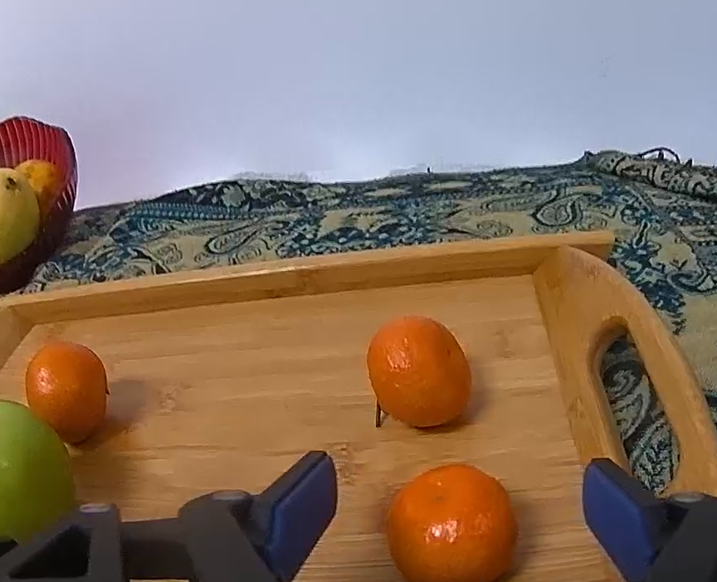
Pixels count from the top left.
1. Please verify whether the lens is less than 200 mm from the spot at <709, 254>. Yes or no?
No.
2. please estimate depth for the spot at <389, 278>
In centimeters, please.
Around 31.7 cm.
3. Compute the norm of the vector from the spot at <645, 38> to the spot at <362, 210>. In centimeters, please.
Around 31.7 cm.
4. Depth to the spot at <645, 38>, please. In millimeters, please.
Around 500 mm.
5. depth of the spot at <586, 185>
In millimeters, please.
Around 449 mm.
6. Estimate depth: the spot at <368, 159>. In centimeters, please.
Around 61.4 cm.
